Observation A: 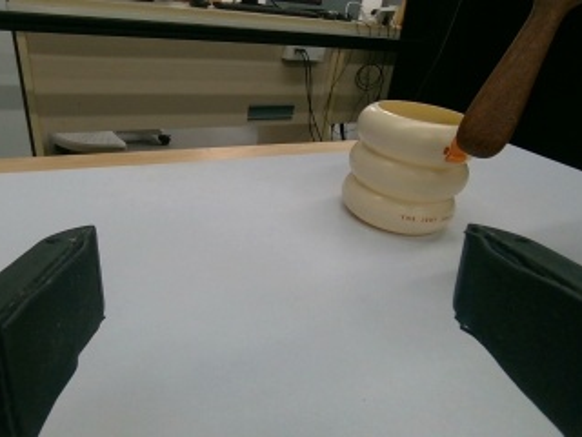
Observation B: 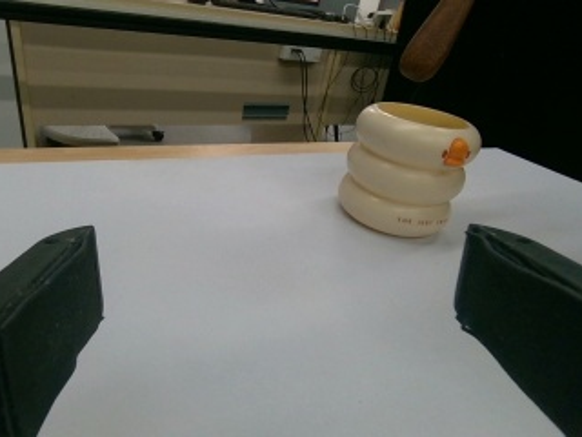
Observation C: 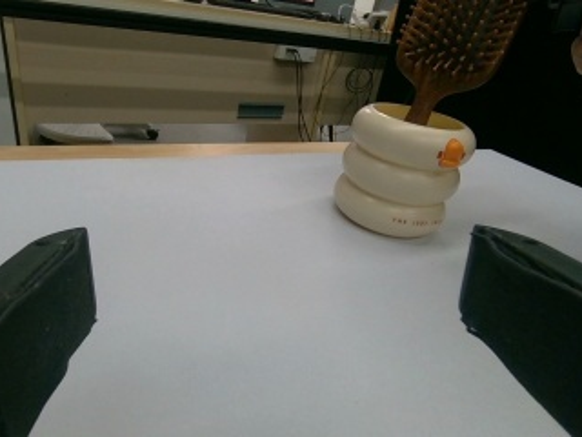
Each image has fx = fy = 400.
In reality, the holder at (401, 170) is 9.6 centimeters wide.
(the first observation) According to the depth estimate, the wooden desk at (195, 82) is 145.6 centimeters from the camera.
